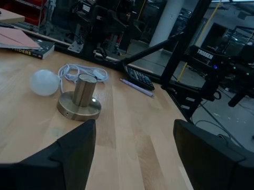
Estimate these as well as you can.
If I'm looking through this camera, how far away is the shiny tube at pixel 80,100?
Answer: about 36.0 centimetres
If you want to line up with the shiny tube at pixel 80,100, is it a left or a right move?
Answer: left
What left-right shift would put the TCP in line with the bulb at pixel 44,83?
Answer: 16.5 centimetres left
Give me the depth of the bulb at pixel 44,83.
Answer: about 35.5 centimetres
